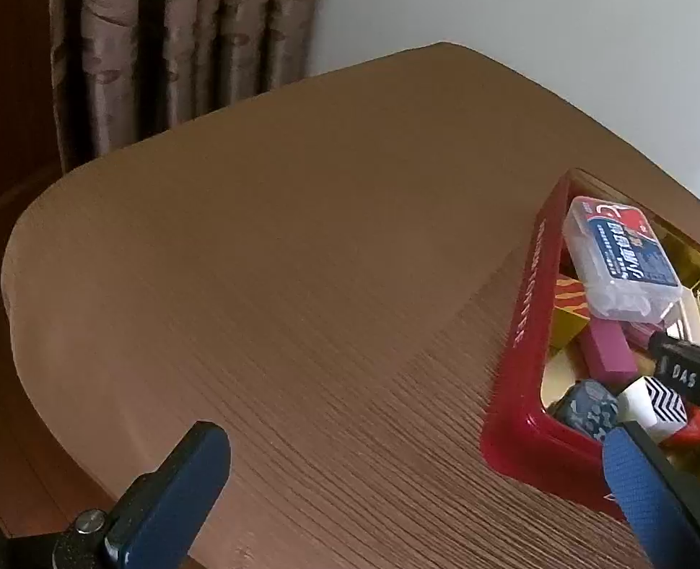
viewer distance to the point at <498, 566> = 17.1 cm
the point at <356, 250> or the point at <109, 559> farther away = the point at <356, 250>
measured depth of the point at <105, 110> = 59.6 cm
the point at <418, 159> distance from lens = 36.0 cm
the point at <240, 373> observed depth = 21.4 cm
